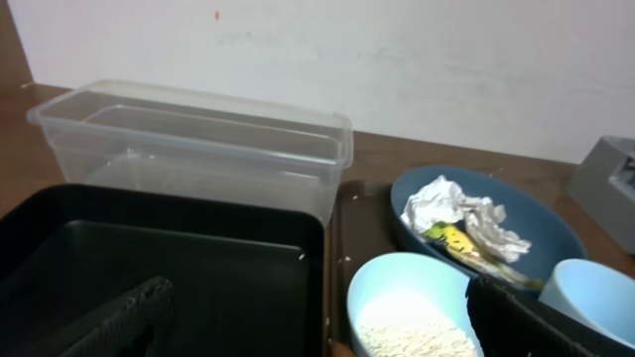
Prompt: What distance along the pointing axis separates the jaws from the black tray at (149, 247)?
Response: 7.1 in.

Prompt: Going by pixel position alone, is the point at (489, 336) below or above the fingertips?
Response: Below.

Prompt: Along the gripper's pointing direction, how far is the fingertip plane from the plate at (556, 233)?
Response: 8.8 in.

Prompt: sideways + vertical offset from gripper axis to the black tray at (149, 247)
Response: 6.5 in to the left, then 4.9 in down.

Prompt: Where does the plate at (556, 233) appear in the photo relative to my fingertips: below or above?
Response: Above.

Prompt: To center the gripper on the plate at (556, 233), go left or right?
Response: Right.

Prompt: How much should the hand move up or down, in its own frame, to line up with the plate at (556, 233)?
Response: 5.5 in down.

